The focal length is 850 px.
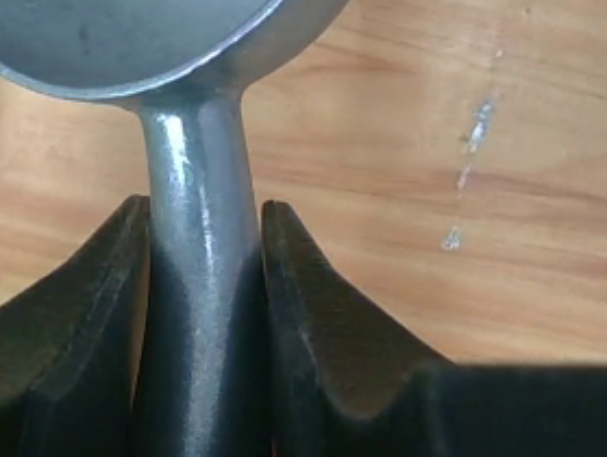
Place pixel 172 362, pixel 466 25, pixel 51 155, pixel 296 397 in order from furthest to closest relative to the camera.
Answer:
pixel 51 155
pixel 466 25
pixel 172 362
pixel 296 397

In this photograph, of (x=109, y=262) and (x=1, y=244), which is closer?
(x=109, y=262)

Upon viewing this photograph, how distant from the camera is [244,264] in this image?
11.6 cm

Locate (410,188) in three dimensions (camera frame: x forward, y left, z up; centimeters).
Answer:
(22.6, -2.8, 1.1)

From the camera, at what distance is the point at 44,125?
0.753 feet

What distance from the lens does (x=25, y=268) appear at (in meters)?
0.246

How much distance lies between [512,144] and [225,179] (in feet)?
0.404

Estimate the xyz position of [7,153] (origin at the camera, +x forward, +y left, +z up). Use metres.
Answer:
(0.233, 0.084, 0.021)

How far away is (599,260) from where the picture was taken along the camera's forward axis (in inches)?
8.98

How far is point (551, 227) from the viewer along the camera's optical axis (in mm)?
226

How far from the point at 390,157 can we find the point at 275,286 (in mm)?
120

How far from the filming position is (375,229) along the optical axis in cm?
23.1

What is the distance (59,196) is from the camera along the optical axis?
23.6 cm

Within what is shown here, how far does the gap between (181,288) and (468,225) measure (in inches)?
5.12

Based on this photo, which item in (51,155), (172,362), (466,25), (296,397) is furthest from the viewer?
(51,155)

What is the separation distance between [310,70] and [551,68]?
0.060 m

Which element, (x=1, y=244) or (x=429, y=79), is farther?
(x=1, y=244)

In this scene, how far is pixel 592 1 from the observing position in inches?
8.08

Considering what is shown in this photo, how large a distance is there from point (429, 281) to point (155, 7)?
0.414 feet

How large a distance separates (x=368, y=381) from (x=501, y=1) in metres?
0.154

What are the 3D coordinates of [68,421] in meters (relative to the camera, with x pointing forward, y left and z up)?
(0.074, 0.020, -0.016)

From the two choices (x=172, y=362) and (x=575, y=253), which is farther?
(x=575, y=253)

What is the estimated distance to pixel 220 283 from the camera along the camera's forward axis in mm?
113
